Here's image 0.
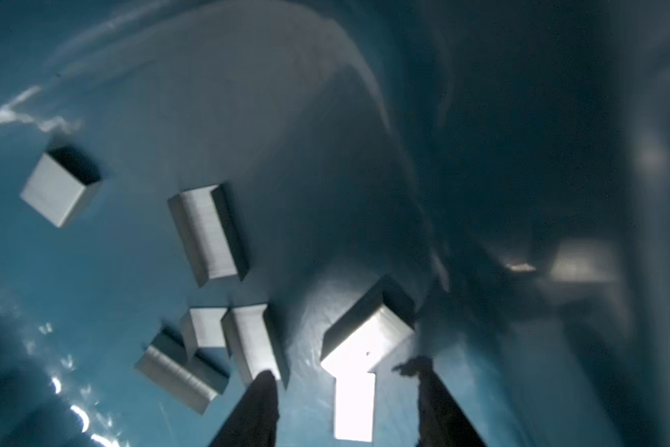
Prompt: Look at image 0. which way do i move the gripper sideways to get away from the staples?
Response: right

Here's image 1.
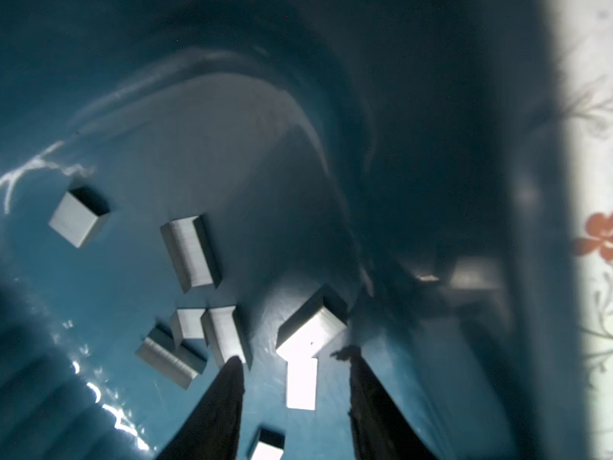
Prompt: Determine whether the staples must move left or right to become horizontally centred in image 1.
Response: right

